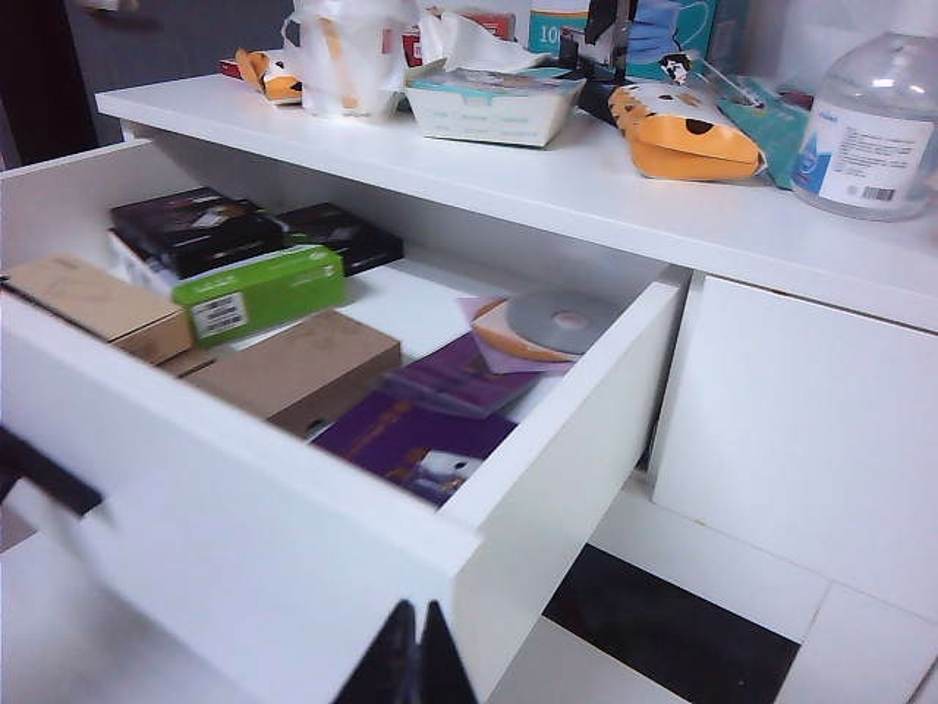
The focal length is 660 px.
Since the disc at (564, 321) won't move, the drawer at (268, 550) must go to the right in the image to meet it.
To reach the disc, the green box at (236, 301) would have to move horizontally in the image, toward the right.
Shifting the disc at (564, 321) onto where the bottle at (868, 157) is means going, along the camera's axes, 6.3 in to the right, 3.6 in up and 7.3 in back.
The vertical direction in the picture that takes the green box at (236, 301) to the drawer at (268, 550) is down.
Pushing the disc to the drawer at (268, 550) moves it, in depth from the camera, closer
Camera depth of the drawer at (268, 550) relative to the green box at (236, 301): closer.
